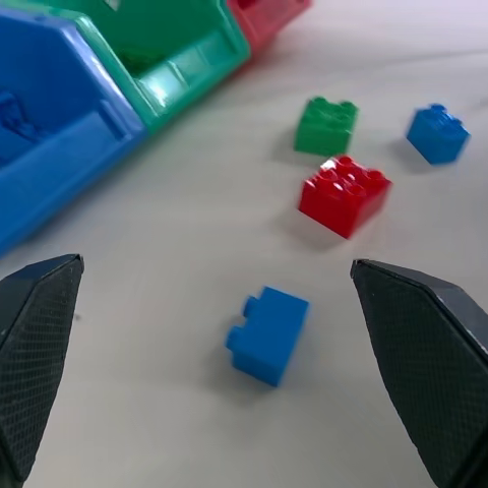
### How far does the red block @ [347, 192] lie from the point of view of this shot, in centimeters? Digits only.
19.8

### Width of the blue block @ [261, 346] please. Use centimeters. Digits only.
2.0

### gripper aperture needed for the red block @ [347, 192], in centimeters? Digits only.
3.8

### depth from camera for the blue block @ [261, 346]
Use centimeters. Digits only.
15.0

